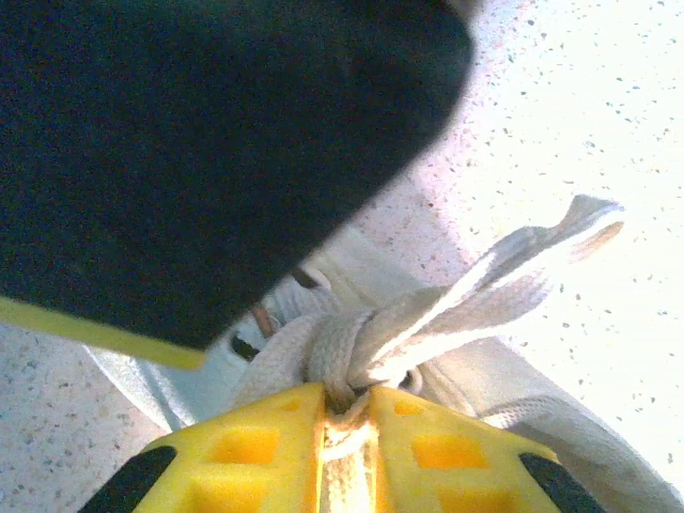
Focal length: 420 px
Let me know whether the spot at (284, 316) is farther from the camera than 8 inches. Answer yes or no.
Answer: no
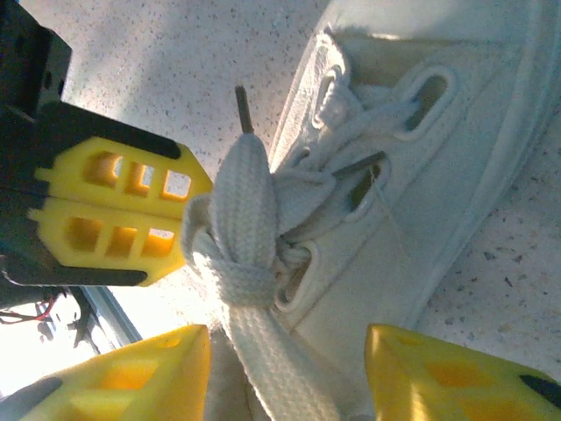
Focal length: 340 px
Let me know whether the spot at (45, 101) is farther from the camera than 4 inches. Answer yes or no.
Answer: yes
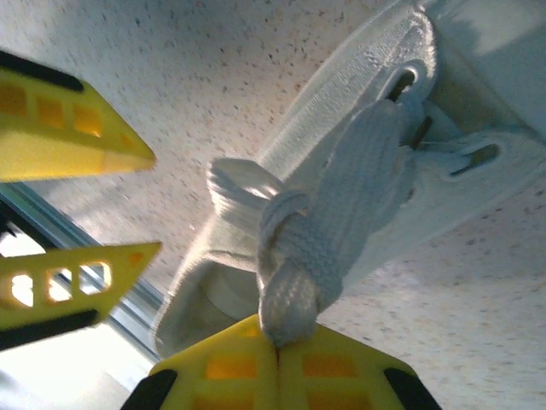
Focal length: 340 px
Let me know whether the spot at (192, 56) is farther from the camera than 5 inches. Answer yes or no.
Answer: yes
